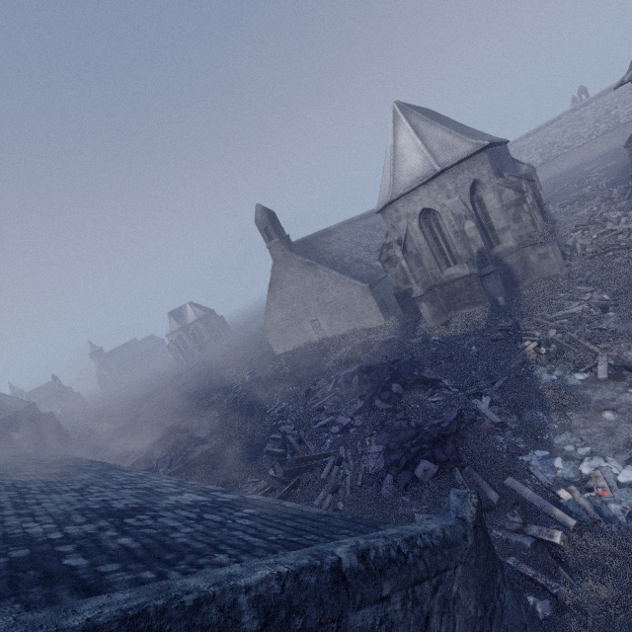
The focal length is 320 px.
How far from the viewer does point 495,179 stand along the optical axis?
15.9 metres

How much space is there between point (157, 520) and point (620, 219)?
24972 mm

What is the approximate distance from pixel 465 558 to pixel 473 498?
0.72 meters

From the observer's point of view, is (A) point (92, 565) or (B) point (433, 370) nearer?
(A) point (92, 565)

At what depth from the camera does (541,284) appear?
15.5 m

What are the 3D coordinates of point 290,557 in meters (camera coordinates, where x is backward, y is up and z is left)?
(-2.28, -1.74, 0.18)

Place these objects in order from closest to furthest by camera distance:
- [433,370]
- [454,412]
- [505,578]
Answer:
[505,578] < [454,412] < [433,370]

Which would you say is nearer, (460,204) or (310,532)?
(310,532)

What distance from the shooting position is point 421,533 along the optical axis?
3.04m

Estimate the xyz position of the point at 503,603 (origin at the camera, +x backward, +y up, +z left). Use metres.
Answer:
(-3.56, -3.24, -2.11)

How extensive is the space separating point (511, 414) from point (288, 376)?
16.6m

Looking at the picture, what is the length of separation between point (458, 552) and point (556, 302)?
13.6 m

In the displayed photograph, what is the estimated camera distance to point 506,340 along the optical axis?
1286 centimetres

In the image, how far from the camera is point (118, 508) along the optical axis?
4996 mm

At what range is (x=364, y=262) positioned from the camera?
91.5 ft

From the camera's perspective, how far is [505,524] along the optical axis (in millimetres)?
6238

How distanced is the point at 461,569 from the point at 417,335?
16.3 meters

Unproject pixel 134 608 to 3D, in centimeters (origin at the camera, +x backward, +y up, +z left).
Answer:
(-154, -143, 89)

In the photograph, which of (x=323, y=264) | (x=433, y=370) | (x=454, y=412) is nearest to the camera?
(x=454, y=412)

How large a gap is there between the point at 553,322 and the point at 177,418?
95.1 ft

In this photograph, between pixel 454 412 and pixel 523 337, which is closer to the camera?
pixel 454 412

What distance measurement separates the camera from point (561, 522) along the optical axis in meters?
5.83

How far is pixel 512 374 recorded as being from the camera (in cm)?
1049
